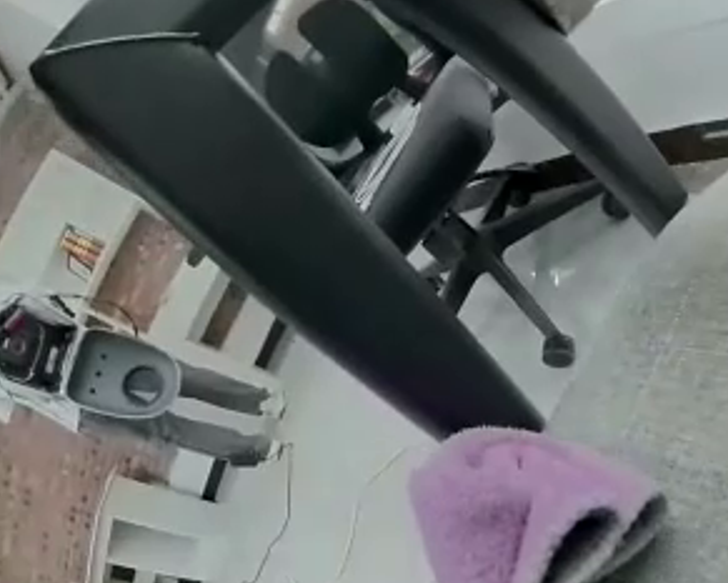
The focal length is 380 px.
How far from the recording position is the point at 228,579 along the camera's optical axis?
5.269ft

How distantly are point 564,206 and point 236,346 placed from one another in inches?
80.73

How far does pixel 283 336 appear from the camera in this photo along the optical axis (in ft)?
7.989

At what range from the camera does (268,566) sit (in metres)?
1.306

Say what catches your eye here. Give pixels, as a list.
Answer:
- cloth (509,569)

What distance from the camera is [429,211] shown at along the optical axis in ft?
1.806

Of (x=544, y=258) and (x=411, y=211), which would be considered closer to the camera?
(x=411, y=211)

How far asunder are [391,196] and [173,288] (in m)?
2.198

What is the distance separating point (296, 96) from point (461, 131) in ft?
1.950

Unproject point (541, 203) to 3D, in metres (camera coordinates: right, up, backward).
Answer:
(0.393, 0.222, -0.837)

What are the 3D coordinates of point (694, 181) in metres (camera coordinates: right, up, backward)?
(0.655, 0.290, -0.621)

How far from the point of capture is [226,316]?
7.901 ft

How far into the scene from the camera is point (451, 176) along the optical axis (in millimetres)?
513

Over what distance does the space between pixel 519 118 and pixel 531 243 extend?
34.1 cm

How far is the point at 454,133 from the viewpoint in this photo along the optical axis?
19.09 inches

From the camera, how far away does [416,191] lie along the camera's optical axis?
1.764 ft

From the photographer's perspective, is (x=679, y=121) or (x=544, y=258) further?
(x=544, y=258)
